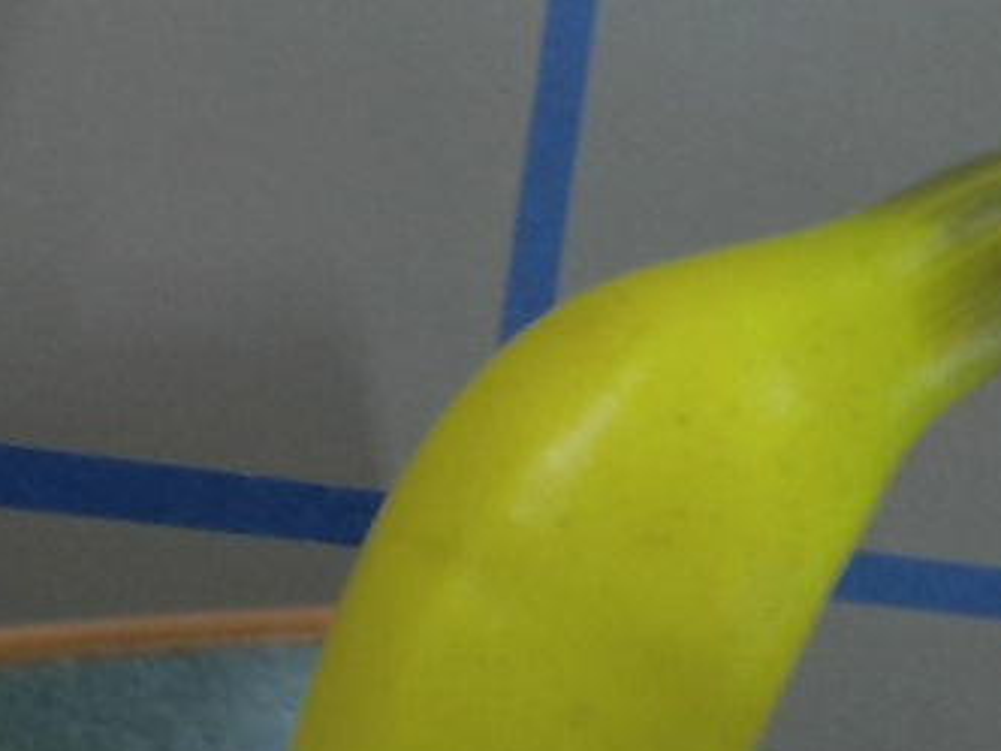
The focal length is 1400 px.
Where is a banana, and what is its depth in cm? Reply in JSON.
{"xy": [595, 574], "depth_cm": 11.5}
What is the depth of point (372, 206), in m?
0.25
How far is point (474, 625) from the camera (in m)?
0.12
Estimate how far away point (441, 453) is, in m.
0.13
